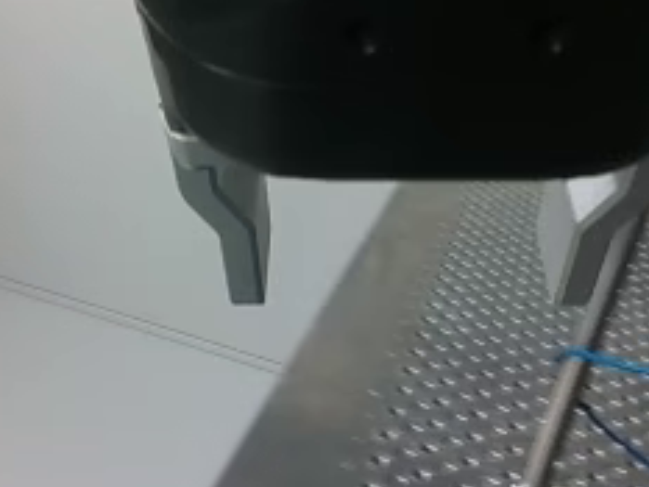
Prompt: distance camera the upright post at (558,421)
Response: Close to 14.3 in.

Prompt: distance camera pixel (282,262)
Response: Close to 58.2 in.

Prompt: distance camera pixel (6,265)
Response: Close to 65.0 in.

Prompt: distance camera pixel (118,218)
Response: Close to 60.4 in.

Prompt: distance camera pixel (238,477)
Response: Close to 14.5 in.

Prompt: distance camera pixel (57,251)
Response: Close to 63.2 in.

